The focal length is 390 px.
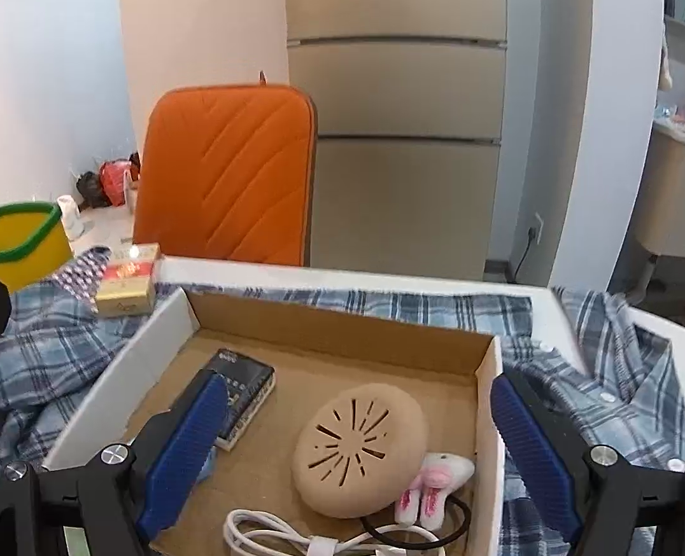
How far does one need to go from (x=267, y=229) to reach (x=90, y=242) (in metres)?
2.25

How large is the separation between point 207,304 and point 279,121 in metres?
0.21

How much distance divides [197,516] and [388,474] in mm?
115

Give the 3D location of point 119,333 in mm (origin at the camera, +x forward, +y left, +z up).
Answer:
(313, 203, -51)

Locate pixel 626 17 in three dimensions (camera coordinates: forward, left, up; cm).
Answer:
(63.5, -72.8, 67.3)

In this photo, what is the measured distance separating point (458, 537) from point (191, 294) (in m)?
0.25

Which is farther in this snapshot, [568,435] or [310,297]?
[310,297]

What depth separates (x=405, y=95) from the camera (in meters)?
0.83

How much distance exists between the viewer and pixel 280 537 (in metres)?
0.17

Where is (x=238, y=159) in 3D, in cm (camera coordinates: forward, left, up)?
(42.7, 12.1, 13.6)

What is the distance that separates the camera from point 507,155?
1.36m

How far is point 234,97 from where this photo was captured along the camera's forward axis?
421 mm

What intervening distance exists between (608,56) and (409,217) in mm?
715

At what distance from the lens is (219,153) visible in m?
0.45

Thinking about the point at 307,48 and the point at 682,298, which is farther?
the point at 682,298

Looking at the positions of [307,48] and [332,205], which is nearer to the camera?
[307,48]

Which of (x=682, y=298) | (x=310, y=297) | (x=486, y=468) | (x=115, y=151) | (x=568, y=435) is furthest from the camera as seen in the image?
(x=115, y=151)

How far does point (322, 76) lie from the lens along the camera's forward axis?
832 mm

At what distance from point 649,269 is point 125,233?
282.2cm

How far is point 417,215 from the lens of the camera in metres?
0.99

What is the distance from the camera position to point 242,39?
123.1 centimetres

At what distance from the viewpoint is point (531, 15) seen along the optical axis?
1.04 m

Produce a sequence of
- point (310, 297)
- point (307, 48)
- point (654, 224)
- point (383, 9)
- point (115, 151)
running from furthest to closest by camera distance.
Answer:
1. point (115, 151)
2. point (654, 224)
3. point (307, 48)
4. point (383, 9)
5. point (310, 297)
